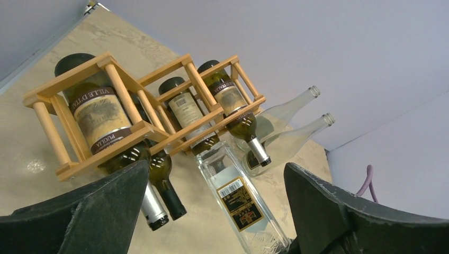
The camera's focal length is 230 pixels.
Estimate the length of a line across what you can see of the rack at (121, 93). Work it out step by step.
True span: about 39.3 cm
Edges: (42, 126), (248, 77)
Apparent span = sqrt((248 - 42)^2 + (126 - 77)^2) = 212 px
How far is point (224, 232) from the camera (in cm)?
56.4
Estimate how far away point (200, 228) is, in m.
0.53
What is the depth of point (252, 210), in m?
0.35
